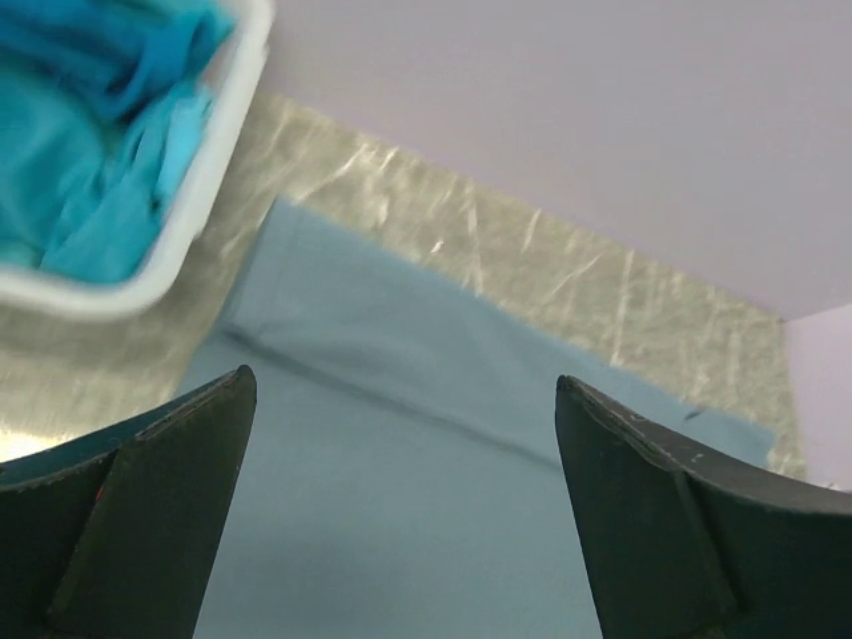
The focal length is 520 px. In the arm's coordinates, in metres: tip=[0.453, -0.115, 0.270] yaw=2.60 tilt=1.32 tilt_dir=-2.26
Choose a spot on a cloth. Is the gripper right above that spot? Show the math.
Cloth: pixel (401, 509)
Going straight down, the gripper lands at: (227, 472)
Offset right in the picture ≈ 0.133 m
Offset up in the picture ≈ -0.018 m
Picture right, in the arm's axes = (cos(yaw), sin(yaw)) = (cos(2.60), sin(2.60)) = (-0.857, 0.516)
Picture up, in the arm's axes = (-sin(yaw), cos(yaw)) = (-0.516, -0.857)
Move = offset right × picture right + offset up × picture up = 0.133 × (-0.857, 0.516) + (-0.018) × (-0.516, -0.857) = (-0.105, 0.084) m
Goal = tip + move = (0.453, -0.115) + (-0.105, 0.084) = (0.348, -0.031) m
Distance to move = √((-0.105)² + 0.084²) = 0.134 m
Lined up (within 0.02 m)? 0.134 ≥ 0.02, so no
